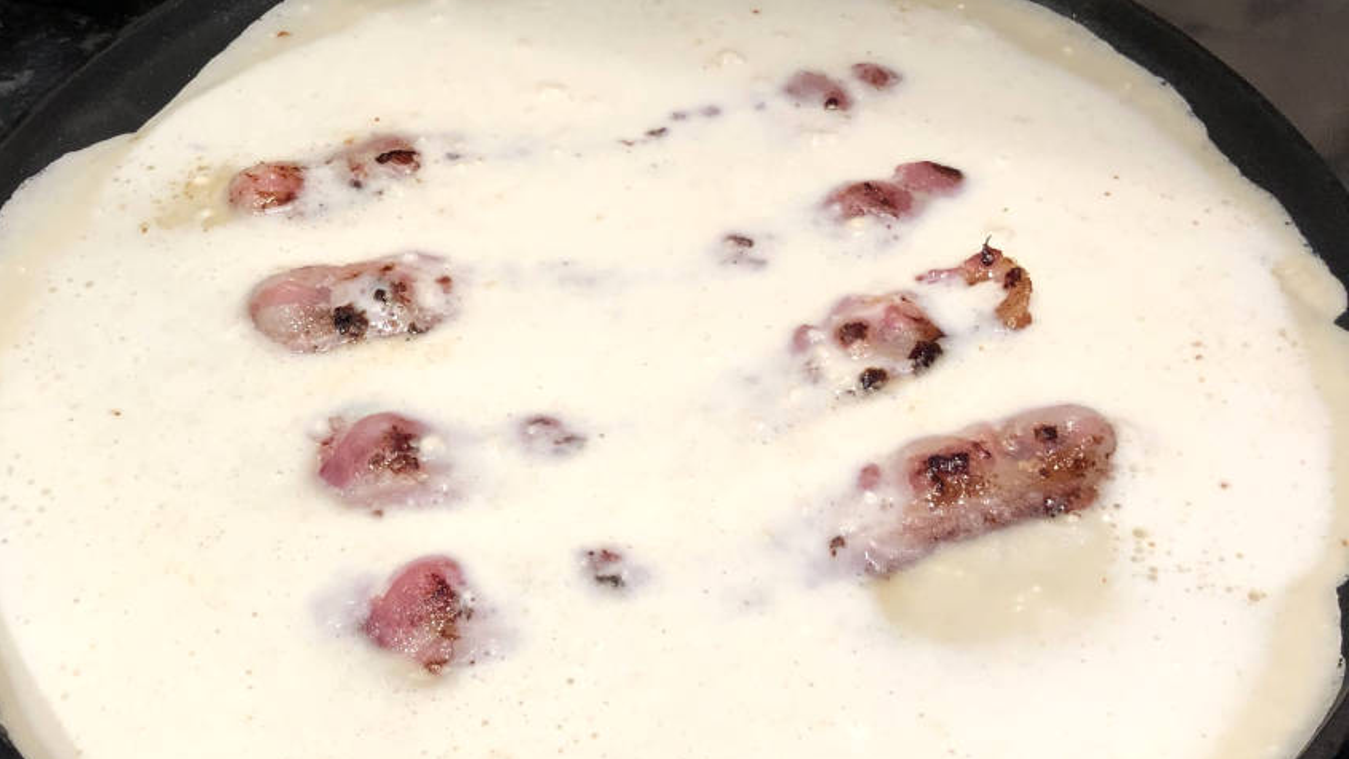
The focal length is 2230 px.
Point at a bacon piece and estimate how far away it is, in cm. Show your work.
Position in the image: (978, 483)
Edge pixels: (829, 542), (1113, 432)
Size in the image = sqrt((1113 - 829)^2 + (542 - 432)^2) = 305 px
Physical size ≈ 6.7 cm
Distance = focal length * physical size / size in the image = 2230 * 6.7 / 305 = 49.0 cm
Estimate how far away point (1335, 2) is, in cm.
59.1
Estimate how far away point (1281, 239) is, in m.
0.525
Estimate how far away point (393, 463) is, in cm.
49.5
